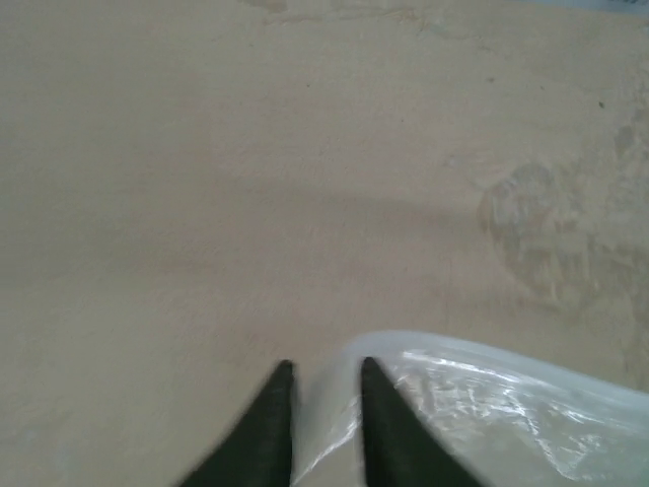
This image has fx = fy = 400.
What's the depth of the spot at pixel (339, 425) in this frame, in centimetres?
17.2 centimetres.
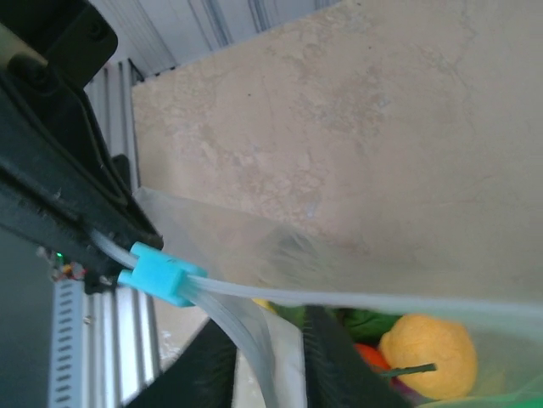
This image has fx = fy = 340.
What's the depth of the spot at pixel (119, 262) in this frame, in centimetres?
7.1 centimetres.
